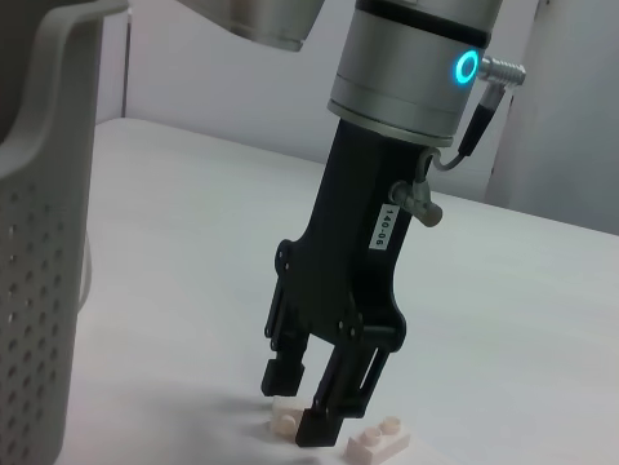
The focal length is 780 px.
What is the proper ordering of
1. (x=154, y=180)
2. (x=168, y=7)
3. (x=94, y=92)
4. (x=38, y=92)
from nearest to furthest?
1. (x=38, y=92)
2. (x=94, y=92)
3. (x=154, y=180)
4. (x=168, y=7)

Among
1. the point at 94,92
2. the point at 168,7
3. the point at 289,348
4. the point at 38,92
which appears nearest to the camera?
the point at 38,92

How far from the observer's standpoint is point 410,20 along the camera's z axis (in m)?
0.278

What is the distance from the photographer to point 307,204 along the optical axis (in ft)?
2.278

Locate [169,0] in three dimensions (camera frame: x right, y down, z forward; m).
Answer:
(-0.139, -0.230, 0.797)

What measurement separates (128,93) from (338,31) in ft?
0.760

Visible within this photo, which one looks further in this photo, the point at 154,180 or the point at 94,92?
the point at 154,180

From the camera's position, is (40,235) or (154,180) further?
(154,180)

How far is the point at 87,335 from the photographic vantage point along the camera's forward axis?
44.0 centimetres

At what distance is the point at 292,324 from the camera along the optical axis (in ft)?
1.218

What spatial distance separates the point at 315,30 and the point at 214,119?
0.465 ft

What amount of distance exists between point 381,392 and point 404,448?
0.050 metres

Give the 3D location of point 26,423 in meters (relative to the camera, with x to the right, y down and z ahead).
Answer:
(-0.100, 0.068, 0.282)

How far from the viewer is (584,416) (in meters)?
0.446

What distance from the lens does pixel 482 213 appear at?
752mm

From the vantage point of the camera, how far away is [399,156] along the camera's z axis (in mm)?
299

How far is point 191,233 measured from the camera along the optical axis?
23.41 inches

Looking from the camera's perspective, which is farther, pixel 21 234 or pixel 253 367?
pixel 253 367

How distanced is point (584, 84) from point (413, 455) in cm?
52.5

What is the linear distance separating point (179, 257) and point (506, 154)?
411 mm

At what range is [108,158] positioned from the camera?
0.719 m

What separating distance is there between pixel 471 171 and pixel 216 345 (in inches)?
17.78

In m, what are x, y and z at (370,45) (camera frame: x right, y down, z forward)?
(0.022, -0.067, 0.287)
